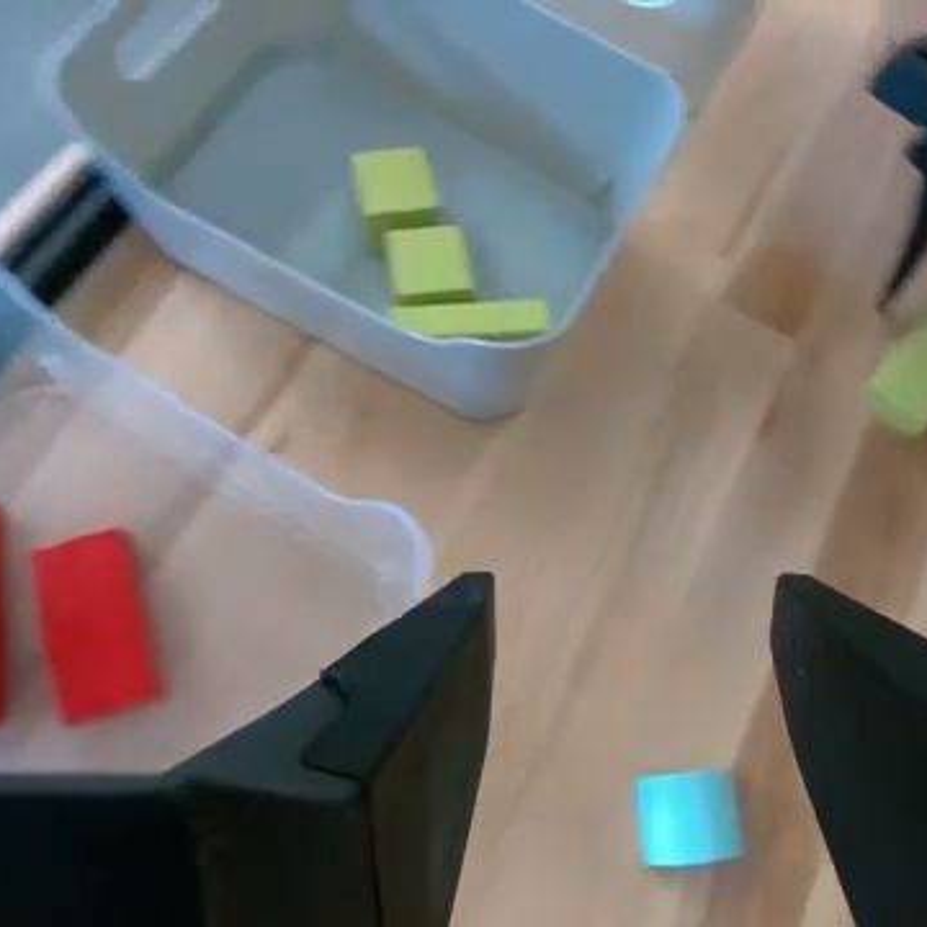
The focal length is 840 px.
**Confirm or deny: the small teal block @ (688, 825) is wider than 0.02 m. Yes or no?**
Yes

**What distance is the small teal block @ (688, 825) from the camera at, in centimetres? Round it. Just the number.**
29

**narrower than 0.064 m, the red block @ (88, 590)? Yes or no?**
Yes

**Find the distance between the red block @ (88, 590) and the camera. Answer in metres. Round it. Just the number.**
0.28

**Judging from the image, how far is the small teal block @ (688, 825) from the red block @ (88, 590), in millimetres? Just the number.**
221

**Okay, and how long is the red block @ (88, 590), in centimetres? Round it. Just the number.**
6

